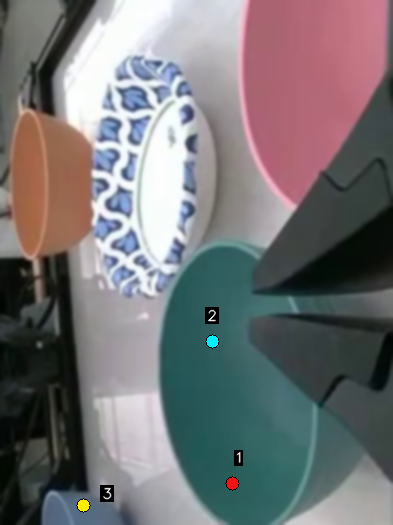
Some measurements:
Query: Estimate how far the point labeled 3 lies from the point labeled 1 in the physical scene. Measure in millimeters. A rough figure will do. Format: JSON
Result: {"estimate_mm": 341}
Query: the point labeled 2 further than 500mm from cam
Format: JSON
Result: {"estimate": false}
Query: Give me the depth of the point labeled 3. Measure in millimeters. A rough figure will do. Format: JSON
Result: {"estimate_mm": 615}
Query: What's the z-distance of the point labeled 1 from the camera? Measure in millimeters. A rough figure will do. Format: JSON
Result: {"estimate_mm": 339}
